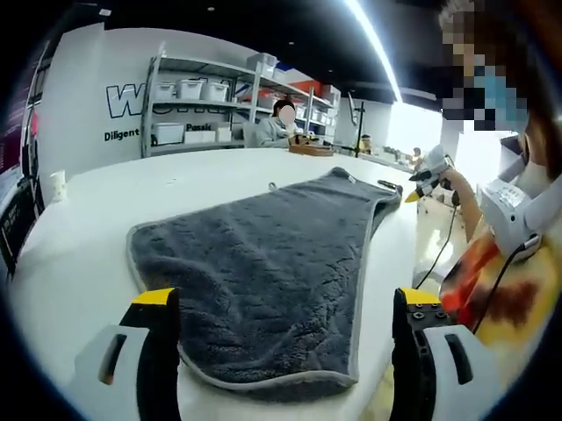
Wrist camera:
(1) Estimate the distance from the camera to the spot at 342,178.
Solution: approx. 67.3 centimeters
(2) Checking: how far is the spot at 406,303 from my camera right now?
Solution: approx. 7.9 centimeters
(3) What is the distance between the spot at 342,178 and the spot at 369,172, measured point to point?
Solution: approx. 46.9 centimeters
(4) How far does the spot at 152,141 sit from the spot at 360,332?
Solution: approx. 259.0 centimeters
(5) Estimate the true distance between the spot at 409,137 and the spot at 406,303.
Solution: approx. 590.2 centimeters
